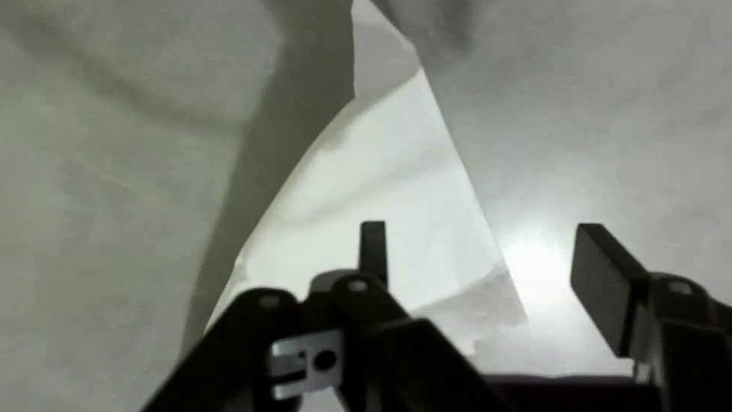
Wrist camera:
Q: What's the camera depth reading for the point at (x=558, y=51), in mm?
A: 227 millimeters
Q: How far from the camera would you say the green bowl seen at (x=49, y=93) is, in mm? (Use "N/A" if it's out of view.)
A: N/A
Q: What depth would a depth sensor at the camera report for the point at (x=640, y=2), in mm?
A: 217 millimeters
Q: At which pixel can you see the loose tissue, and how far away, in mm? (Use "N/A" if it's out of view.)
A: (x=391, y=177), 248 millimeters
